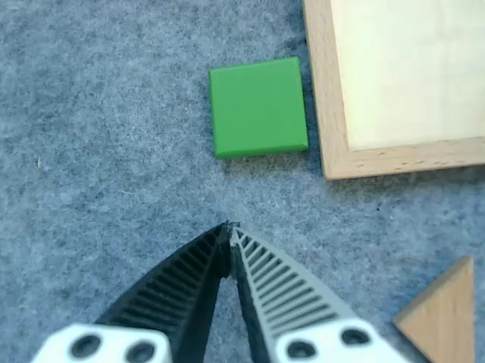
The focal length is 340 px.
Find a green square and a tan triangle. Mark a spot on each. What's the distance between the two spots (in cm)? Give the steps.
Green square: pixel (256, 98), depth ≈ 12.4 cm
Tan triangle: pixel (436, 321), depth ≈ 11.3 cm
Offset across the image ≈ 9.7 cm
Depth offset = 12.4 − 11.3 = 1.1 cm
Distance = √(offset across the image² + depth offset²) = √(9.7² + 1.1²) = 9.8 cm
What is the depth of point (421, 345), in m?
0.11
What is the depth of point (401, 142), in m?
0.12
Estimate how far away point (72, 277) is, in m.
0.14
